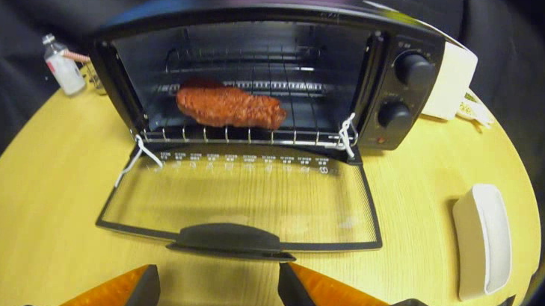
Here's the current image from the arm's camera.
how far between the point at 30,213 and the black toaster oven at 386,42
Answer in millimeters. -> 492
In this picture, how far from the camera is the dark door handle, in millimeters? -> 206
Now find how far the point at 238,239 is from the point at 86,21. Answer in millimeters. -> 843
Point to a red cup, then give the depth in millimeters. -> not in view
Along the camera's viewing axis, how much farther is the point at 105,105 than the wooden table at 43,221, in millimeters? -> 176
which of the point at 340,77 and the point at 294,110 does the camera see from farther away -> point at 294,110
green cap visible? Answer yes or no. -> no
